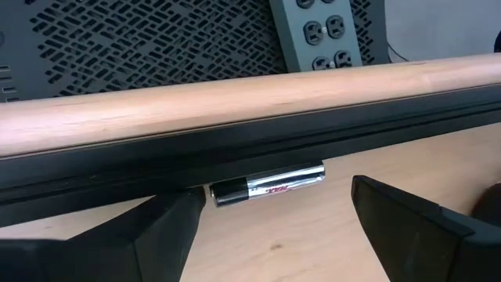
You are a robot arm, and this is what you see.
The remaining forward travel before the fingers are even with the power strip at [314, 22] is 5.0 centimetres.
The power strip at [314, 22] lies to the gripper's right.
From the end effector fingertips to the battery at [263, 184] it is 0.8 centimetres.
